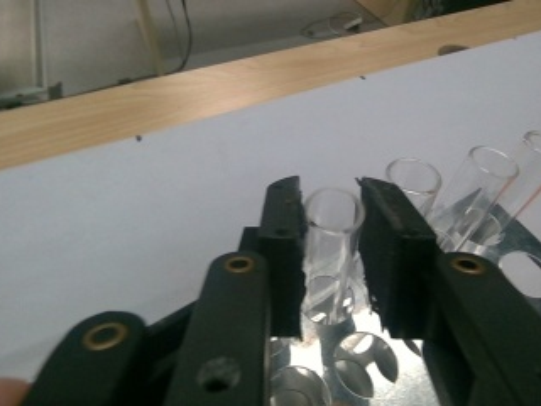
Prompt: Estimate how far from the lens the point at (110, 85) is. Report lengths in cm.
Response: It's roughly 154.8 cm from the lens.

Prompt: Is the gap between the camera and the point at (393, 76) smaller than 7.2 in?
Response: No

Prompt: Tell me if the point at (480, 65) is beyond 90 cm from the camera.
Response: No

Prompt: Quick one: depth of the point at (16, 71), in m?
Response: Looks like 1.607 m.

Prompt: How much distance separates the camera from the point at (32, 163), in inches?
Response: About 10.4 in from the camera.

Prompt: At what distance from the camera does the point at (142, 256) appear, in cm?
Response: Its depth is about 21.8 cm.

